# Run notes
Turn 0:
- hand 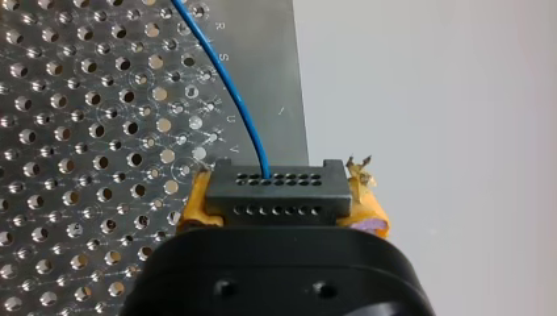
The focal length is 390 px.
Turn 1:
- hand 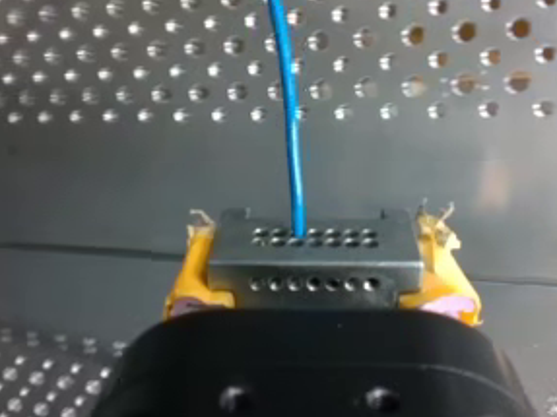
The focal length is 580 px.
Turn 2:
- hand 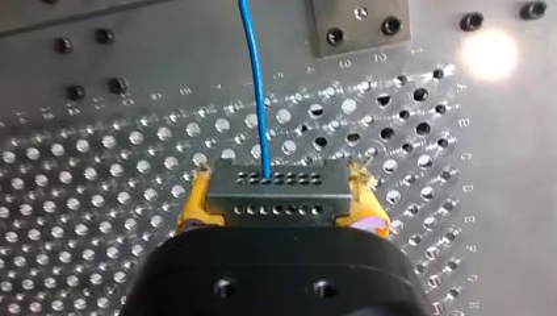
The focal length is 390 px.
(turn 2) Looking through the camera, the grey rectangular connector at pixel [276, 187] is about 0.120 m away.
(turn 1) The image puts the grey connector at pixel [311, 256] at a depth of 0.116 m.
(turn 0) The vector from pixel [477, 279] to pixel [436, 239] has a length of 0.046 m.
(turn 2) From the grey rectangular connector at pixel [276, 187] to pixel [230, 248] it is 0.041 m.
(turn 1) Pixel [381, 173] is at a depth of 0.250 m.
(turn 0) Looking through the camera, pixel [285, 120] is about 0.267 m away.
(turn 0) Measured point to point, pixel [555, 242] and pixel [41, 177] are 0.369 m apart.
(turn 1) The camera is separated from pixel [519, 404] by 0.074 m.
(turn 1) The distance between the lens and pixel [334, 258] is 0.115 m.
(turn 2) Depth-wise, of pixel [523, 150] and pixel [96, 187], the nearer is pixel [523, 150].
